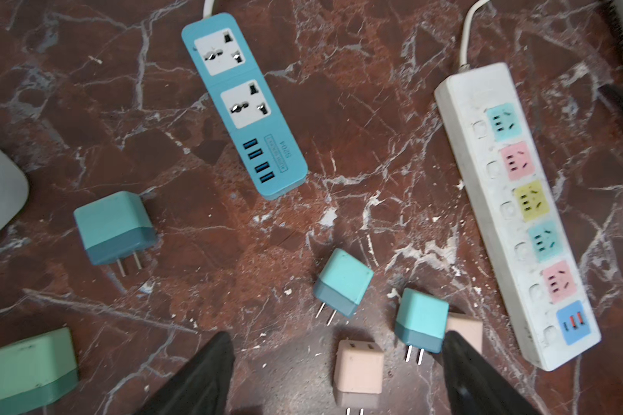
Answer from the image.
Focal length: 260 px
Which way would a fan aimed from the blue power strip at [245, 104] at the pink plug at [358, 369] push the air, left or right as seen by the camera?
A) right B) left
A
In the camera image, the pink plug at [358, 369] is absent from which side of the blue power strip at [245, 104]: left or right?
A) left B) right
A
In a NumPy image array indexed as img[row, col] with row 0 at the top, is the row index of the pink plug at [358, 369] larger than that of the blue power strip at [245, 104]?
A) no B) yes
B
